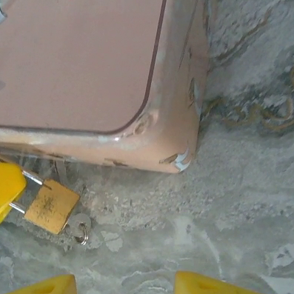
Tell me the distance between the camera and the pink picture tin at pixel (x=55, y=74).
0.116 meters
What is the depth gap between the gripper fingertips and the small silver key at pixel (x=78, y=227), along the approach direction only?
0.098 meters
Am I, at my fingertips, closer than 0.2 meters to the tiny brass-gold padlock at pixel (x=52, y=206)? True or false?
true
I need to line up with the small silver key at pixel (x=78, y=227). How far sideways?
left 0.031 meters
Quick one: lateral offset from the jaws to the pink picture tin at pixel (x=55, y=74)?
left 0.028 meters
